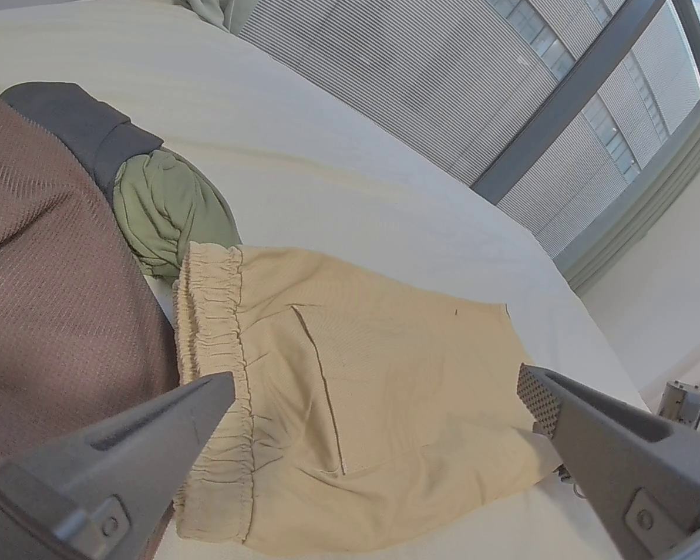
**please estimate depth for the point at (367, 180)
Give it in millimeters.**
537mm

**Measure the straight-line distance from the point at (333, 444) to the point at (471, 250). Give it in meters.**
0.57m

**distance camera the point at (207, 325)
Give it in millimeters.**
153mm

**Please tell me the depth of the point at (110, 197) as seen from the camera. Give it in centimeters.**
17cm

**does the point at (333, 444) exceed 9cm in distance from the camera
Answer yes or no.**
yes

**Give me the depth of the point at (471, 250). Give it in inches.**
25in

